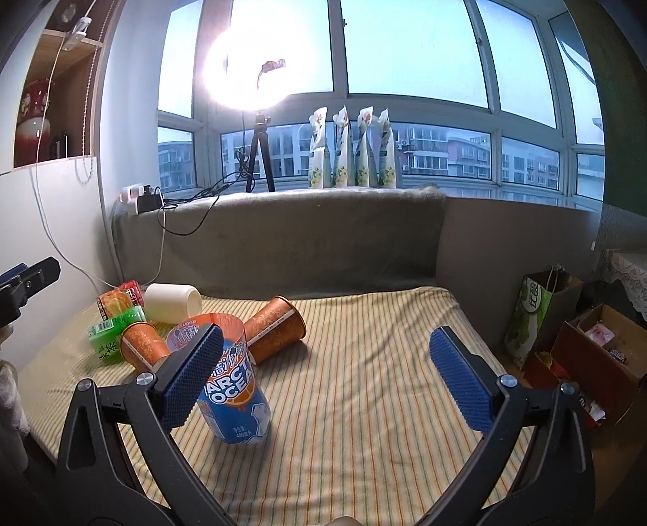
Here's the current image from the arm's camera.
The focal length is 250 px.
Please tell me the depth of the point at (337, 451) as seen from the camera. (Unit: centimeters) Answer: 17.7cm
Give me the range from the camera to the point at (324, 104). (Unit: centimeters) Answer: 107.0cm
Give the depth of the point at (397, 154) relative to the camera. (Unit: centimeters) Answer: 58.4cm
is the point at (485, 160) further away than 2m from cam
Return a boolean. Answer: false
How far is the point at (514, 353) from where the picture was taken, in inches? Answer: 19.4in
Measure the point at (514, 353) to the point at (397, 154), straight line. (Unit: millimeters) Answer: 626mm
